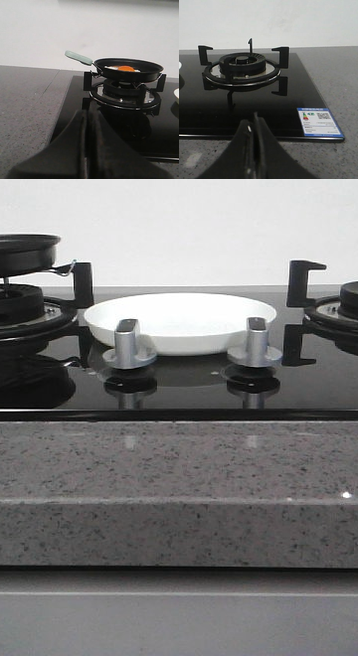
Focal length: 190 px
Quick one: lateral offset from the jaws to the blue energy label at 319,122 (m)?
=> right by 0.089 meters
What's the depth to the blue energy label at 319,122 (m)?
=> 0.255 meters
